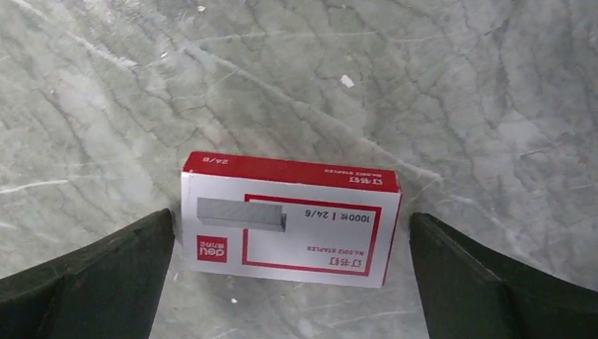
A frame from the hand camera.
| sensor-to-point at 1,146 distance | 0.146 metres. |
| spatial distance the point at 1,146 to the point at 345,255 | 0.122 metres. |
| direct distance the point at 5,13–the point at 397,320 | 0.171 metres. |
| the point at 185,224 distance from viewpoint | 0.140 metres. |
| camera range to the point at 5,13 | 0.128 metres. |
